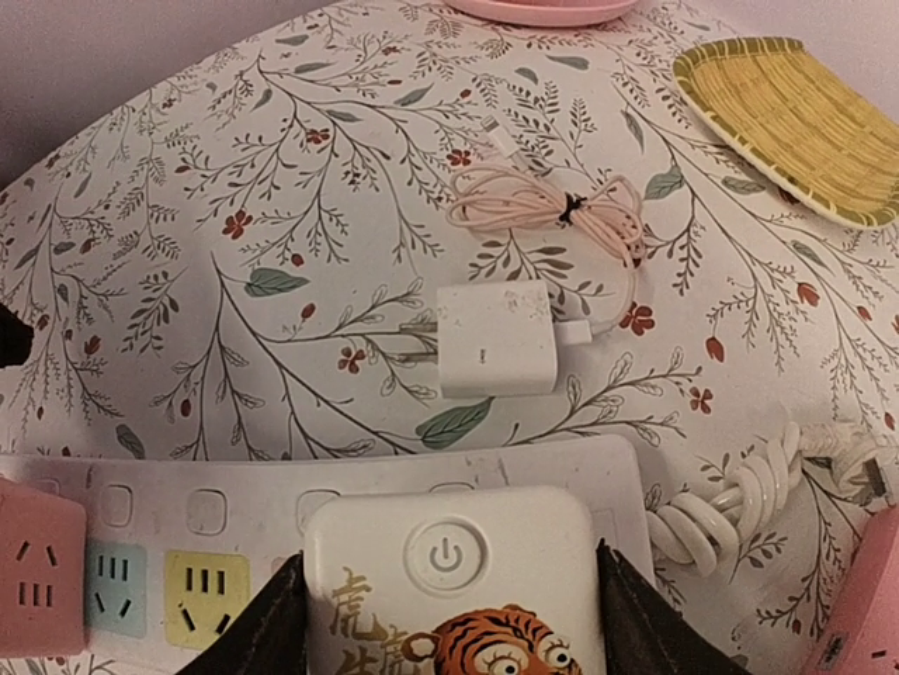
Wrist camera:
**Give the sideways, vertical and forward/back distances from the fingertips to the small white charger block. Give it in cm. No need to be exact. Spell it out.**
right one centimetre / up one centimetre / forward nine centimetres

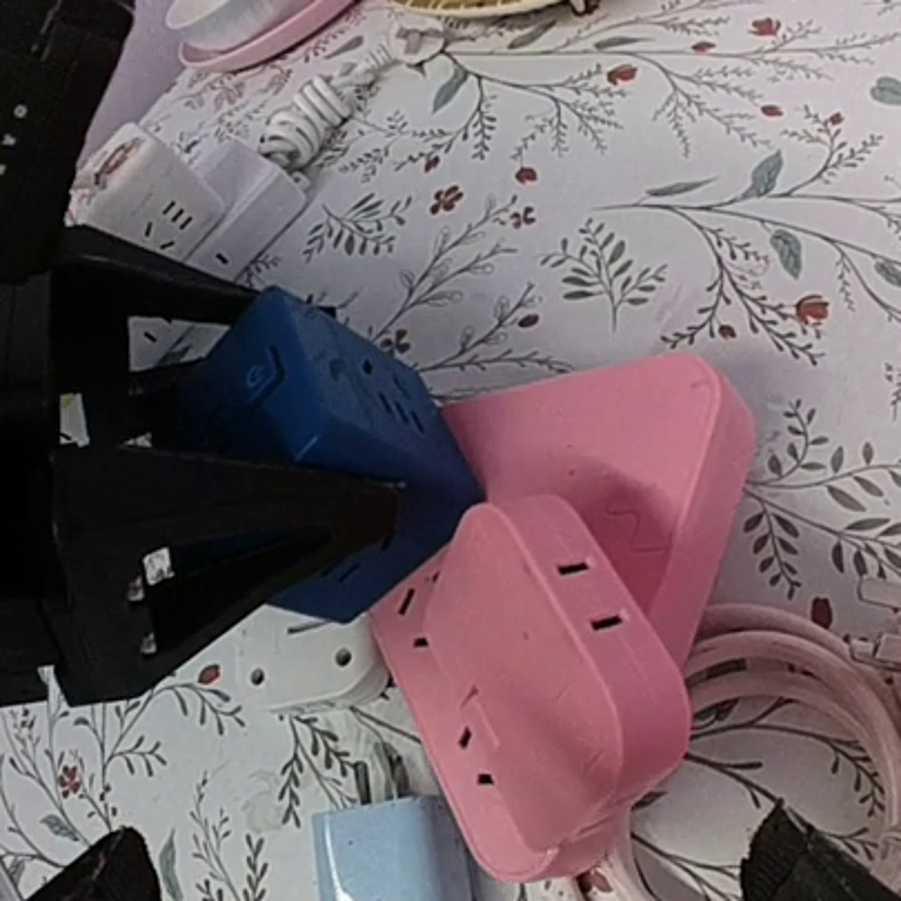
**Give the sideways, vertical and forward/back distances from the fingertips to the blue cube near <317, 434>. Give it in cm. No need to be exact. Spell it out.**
left three centimetres / up three centimetres / forward nine centimetres

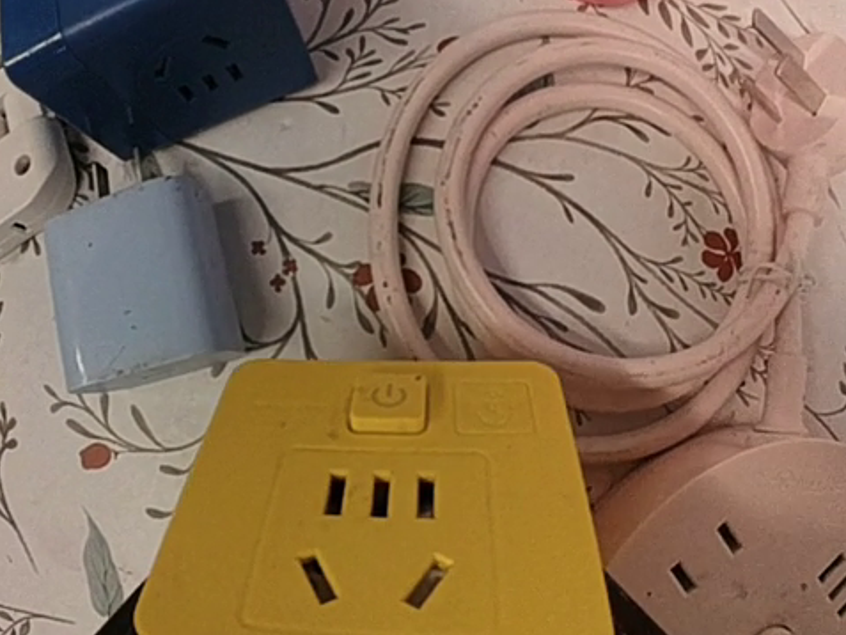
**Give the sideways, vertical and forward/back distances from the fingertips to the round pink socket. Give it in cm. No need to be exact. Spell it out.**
right eight centimetres / down one centimetre / forward zero centimetres

